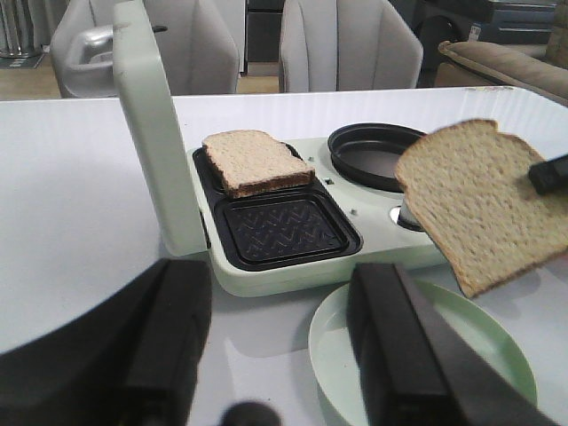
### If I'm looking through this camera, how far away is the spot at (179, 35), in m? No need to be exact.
It's about 1.25 metres away.

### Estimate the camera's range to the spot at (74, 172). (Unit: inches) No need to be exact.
It's about 24 inches away.

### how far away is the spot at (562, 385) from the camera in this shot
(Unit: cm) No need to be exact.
The camera is 38 centimetres from the spot at (562, 385).

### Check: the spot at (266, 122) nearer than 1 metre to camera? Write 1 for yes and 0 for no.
1

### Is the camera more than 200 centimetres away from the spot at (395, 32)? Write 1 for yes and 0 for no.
0

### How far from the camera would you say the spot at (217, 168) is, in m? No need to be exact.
Roughly 0.50 metres from the viewpoint.

